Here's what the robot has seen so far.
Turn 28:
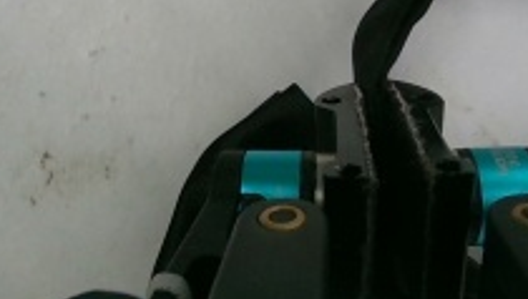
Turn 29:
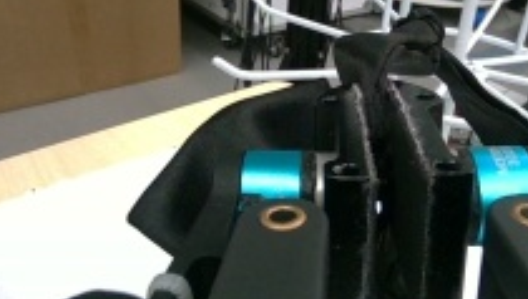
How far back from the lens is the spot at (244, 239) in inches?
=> 2.7 in
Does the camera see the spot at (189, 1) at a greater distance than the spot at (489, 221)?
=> yes
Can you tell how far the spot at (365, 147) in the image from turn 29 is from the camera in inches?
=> 3.5 in
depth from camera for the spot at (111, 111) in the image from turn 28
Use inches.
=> 5.3 in
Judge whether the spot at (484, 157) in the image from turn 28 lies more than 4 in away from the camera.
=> no
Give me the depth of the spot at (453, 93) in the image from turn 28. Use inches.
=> 5.4 in
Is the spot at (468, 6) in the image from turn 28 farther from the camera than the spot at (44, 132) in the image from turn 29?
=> no
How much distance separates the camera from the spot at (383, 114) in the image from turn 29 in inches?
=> 4.2 in
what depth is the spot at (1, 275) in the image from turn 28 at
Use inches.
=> 4.9 in
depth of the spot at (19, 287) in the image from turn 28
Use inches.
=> 4.9 in
